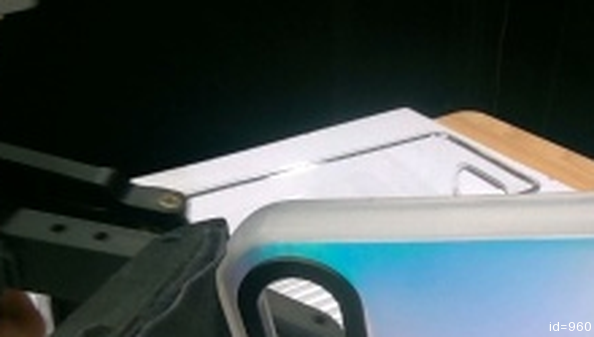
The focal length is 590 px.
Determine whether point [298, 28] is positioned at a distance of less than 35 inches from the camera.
nope

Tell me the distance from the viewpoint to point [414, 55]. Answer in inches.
approx. 53.2 inches

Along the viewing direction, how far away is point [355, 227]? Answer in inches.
approx. 3.0 inches

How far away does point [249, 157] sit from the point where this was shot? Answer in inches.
approx. 21.0 inches

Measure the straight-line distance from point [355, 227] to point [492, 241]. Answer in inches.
approx. 0.7 inches

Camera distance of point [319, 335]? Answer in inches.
approx. 4.7 inches

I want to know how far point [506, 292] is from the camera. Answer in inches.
approx. 2.9 inches

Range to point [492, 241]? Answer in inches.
approx. 2.8 inches

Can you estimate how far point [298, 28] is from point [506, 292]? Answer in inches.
approx. 44.5 inches

